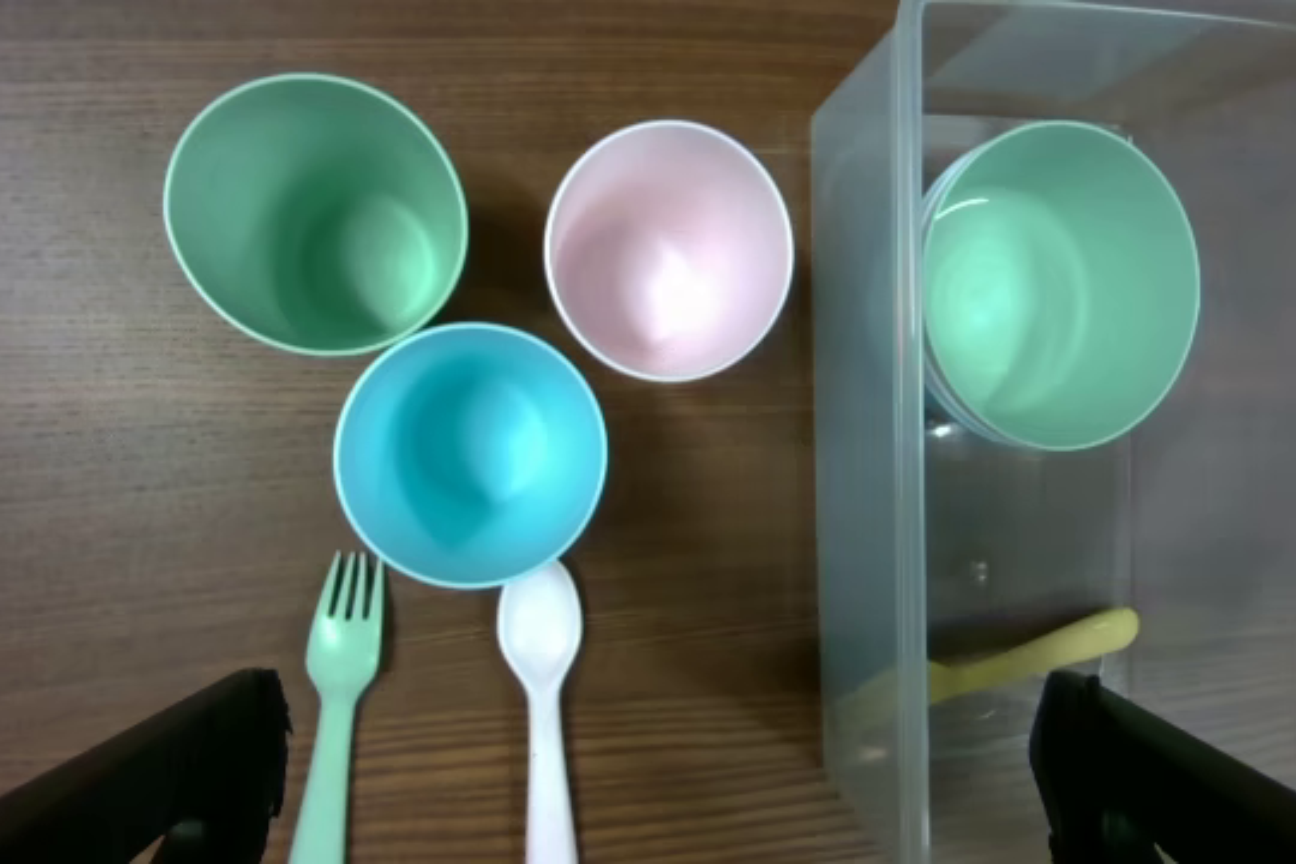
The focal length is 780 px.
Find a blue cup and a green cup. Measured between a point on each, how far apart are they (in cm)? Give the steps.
Blue cup: at (474, 442), depth ≈ 30.0 cm
Green cup: at (1059, 241), depth ≈ 32.8 cm
Gap across the image ≈ 25.5 cm
Depth gap = 32.8 − 30.0 = 2.8 cm
Straight-line distance = √(gap across the image² + depth gap²) = √(25.5² + 2.8²) = 25.7 cm
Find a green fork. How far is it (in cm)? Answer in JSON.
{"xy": [351, 610], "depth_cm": 29.3}
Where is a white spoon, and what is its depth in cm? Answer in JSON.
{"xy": [536, 608], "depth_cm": 30.7}
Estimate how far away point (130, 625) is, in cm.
28.1
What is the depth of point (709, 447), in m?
0.33
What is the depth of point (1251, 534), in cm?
32.1
